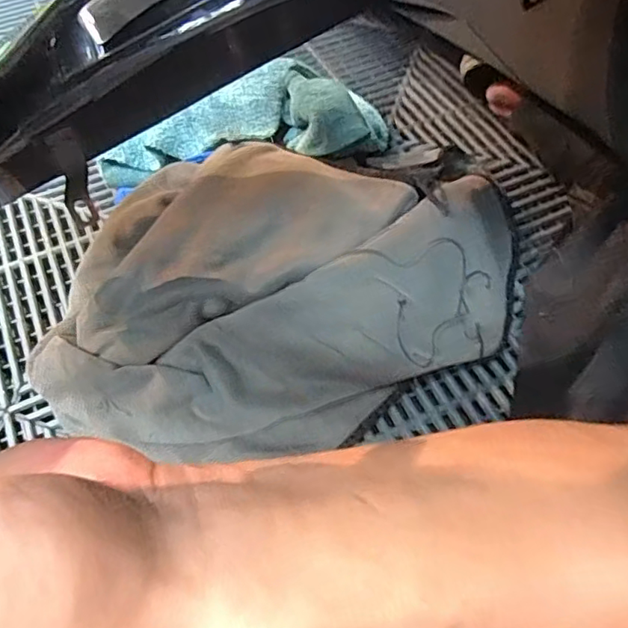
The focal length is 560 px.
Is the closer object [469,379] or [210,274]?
[210,274]

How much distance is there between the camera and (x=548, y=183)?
1.807ft

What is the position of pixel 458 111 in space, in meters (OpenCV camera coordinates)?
(0.154, -0.218, 0.607)

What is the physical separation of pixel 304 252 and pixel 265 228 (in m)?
0.034

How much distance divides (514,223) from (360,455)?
40.1 centimetres

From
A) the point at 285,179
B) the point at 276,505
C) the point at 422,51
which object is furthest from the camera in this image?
the point at 422,51

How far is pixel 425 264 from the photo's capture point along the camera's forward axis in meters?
0.416

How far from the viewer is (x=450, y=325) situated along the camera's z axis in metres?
0.433

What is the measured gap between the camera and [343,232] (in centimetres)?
41.7

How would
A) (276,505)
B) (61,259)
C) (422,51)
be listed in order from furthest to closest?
1. (422,51)
2. (61,259)
3. (276,505)

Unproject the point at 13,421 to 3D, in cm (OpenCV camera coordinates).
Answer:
(-23.0, 8.2, 41.2)

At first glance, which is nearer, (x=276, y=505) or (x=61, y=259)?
(x=276, y=505)

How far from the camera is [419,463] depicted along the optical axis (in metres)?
0.180

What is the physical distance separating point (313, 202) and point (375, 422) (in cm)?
17.0

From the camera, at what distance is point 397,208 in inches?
16.72

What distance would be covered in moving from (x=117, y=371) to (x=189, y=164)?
0.193 meters

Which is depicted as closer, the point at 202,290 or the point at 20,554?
the point at 20,554

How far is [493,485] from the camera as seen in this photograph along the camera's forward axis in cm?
17.7

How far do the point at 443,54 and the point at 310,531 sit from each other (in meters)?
0.657

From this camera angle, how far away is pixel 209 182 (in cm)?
41.3

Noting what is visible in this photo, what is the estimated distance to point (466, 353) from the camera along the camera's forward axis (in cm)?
43.2

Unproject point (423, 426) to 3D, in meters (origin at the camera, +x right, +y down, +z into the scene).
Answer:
(0.079, 0.082, 0.418)

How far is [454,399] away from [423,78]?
0.395 m
